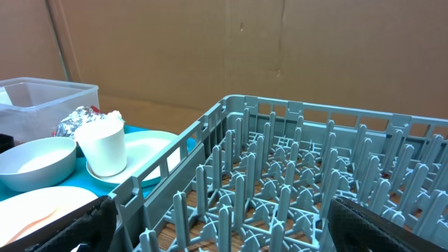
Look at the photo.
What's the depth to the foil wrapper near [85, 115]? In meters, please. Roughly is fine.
around 0.47 m
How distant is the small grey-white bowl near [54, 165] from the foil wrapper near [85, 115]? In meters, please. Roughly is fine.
around 0.14 m
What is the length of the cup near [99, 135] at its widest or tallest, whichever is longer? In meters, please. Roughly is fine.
around 0.10 m
